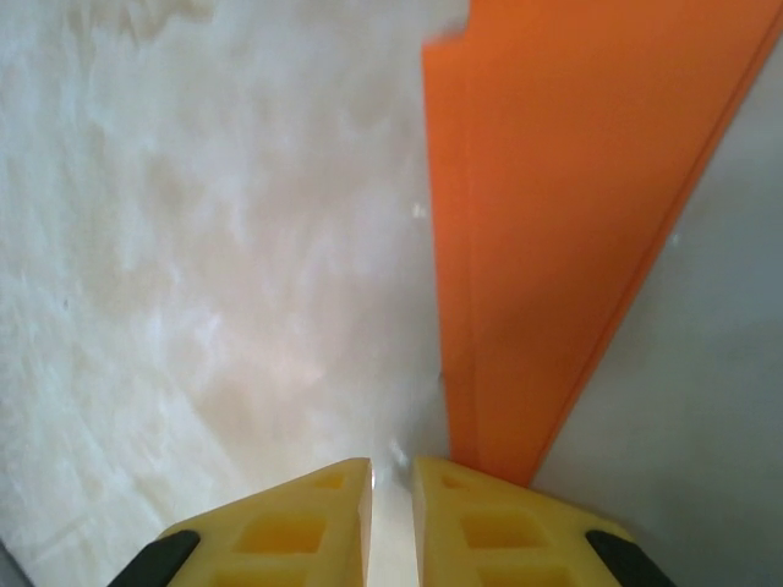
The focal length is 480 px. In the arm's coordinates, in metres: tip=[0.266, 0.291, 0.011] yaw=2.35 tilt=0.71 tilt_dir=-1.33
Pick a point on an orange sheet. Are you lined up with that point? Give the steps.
Orange sheet: at (580, 115)
Spot straight below the gripper: (403, 474)
Gap right in the image ~ 0.032 m
Gap up in the image ~ 0.064 m
Image right, in the arm's axes = (cos(yaw), sin(yaw)) = (cos(2.35), sin(2.35)) = (-0.703, 0.711)
Image up, in the arm's axes = (-sin(yaw), cos(yaw)) = (-0.711, -0.703)
Move = gap right * image right + gap up * image up = 0.032 * (-0.703, 0.711) + 0.064 * (-0.711, -0.703) = (-0.068, -0.022) m
Target = tip + move = (0.266, 0.291) + (-0.068, -0.022) = (0.198, 0.269) m
Distance to move = sqrt((-0.068)**2 + (-0.022)**2) = 0.071 m
Lined up (within 0.02 m)? 0.071 >= 0.02, so no
